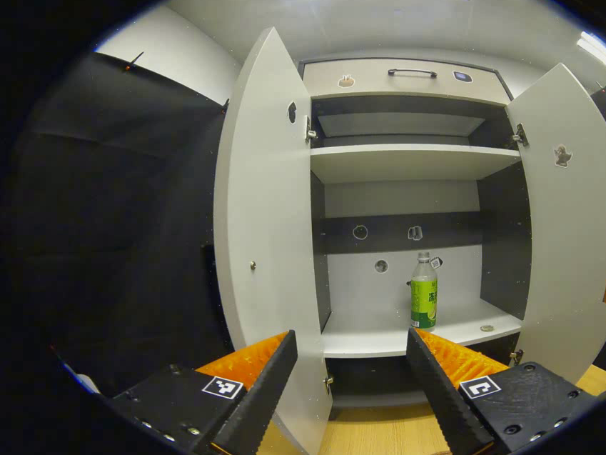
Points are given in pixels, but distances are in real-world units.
> Please give distance of the point at 458,221 from the point at 494,342. A rough figure will do. Don't use digits.
four hundred sixty millimetres
> Tell me how far into the scene the point at 375,240 sits, measured from the camera. A rough figure will do. Don't use digits.
six hundred sixty-four millimetres
> Depth to the pale cabinet at 407,161, please. A rough figure will do. Don't use digits.
four hundred sixty-one millimetres
